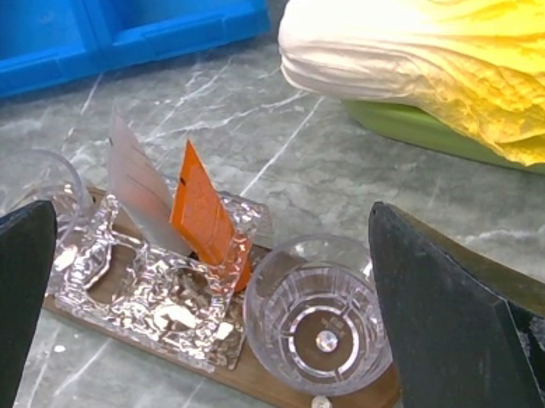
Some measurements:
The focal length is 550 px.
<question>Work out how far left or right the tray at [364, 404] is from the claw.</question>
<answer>Right by 9.1 cm.</answer>
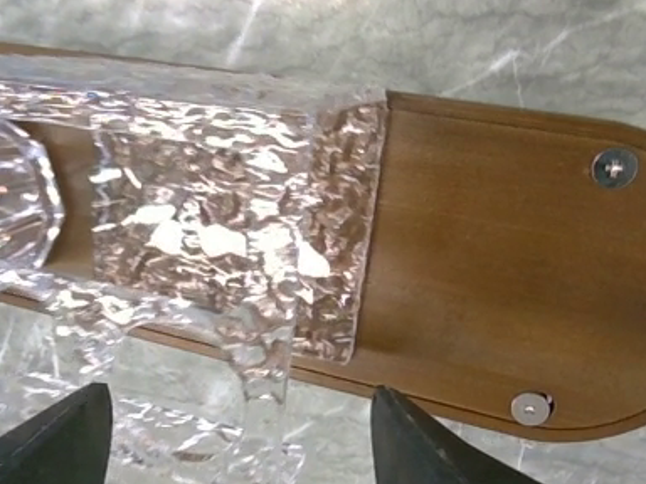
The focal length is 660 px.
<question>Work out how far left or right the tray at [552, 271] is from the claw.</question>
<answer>Right by 9.1 cm.</answer>
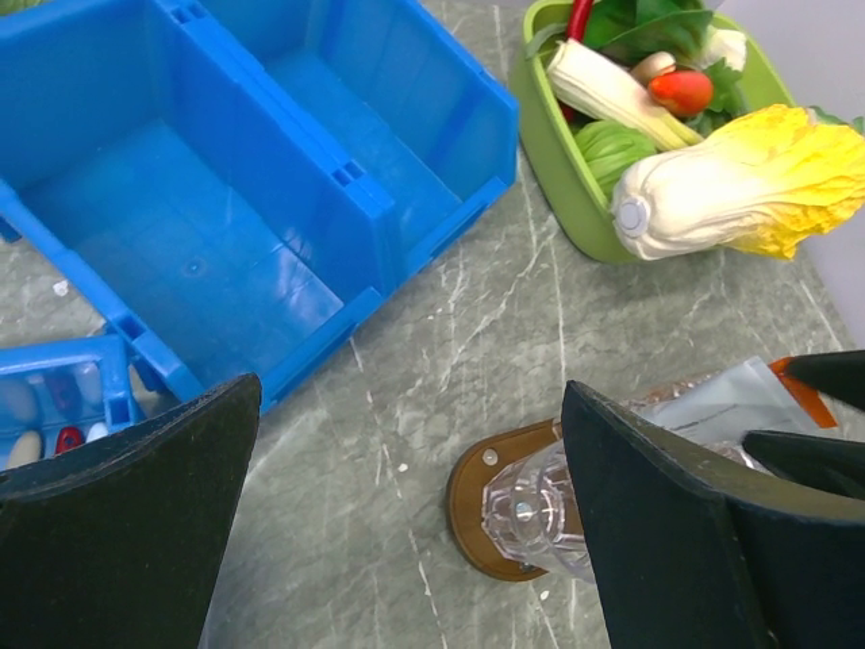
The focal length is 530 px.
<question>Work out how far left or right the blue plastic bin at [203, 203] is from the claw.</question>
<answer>Left by 16.6 cm.</answer>
